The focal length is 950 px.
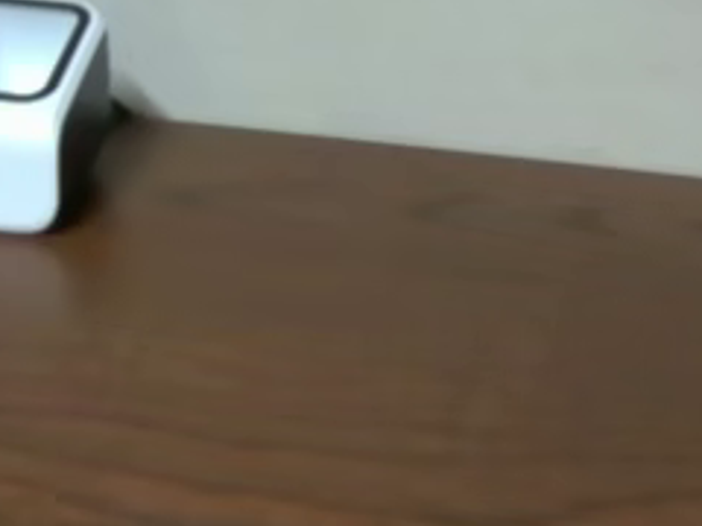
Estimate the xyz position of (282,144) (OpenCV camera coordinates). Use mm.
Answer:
(-41, -72, 589)

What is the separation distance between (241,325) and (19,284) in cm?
10.6

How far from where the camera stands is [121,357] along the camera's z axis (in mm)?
398

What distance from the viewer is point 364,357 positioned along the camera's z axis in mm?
404

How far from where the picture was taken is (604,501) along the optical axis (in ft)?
1.099

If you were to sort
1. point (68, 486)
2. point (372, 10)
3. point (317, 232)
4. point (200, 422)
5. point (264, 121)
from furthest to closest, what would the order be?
point (264, 121) > point (372, 10) > point (317, 232) > point (200, 422) > point (68, 486)

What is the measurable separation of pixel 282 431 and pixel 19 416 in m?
0.098

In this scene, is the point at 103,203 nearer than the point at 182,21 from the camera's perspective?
Yes

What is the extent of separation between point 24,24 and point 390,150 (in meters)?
0.217

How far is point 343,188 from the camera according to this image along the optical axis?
54.3 cm

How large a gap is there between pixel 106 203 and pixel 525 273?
0.732 feet

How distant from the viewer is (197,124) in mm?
608

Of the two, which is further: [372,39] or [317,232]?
[372,39]

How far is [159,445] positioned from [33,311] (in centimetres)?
10.9

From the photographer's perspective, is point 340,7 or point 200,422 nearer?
point 200,422

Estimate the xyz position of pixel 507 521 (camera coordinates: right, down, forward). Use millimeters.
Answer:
(55, 90, 325)

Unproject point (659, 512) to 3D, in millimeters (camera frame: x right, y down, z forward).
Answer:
(111, 90, 332)

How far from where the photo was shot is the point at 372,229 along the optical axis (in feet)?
1.651

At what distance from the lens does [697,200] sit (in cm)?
55.8

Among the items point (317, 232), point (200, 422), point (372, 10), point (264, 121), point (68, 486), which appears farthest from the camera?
point (264, 121)

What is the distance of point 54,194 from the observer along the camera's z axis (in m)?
0.464

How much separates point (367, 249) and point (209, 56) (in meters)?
0.181

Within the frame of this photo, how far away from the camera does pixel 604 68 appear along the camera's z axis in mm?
559
